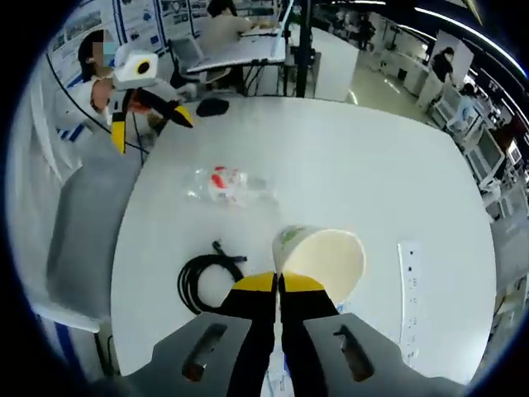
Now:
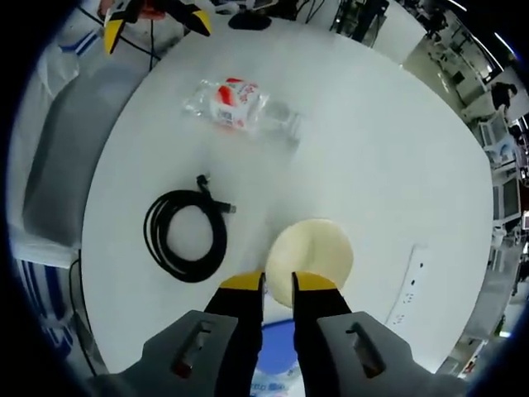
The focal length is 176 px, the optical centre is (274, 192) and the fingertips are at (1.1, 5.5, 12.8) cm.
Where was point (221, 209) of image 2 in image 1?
[235, 261]
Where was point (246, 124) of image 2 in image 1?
[238, 199]
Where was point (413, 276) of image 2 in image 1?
[408, 264]
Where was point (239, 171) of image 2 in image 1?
[241, 232]
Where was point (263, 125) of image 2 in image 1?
[250, 196]
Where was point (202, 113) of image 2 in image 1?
[203, 197]
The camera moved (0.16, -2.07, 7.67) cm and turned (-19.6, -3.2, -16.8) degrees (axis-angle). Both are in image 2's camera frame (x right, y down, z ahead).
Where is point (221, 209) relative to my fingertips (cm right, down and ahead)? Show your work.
In image 1: (235, 261)
Lens distortion: too large to triangulate
Depth ~ 18.2 cm
Right of the camera ~ -5.8 cm
Down from the camera ~ 1.9 cm
From the fingertips = (right, down, depth) - fingertips = (-5.8, 1.9, 18.2) - (1.1, 5.5, 12.8) = (-6.9, -3.6, 5.4) cm
Would the fingertips close on that exact spot? no
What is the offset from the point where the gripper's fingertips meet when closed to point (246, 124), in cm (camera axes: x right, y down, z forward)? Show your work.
In image 1: (238, 199)
Lens distortion: small
Corrected for the turn = (238, 199) rotated by (19.6, 3.2, 16.8) degrees = (255, 128)
Shift in x = 255 - 246 = 9 px, too small to triangulate
Depth ~ 18.4 cm
Right of the camera ~ -3.1 cm
Down from the camera ~ -7.6 cm
From the fingertips = (right, down, depth) - fingertips = (-3.1, -7.6, 18.4) - (1.1, 5.5, 12.8) = (-4.2, -13.1, 5.6) cm
Would the fingertips close on that exact spot? no
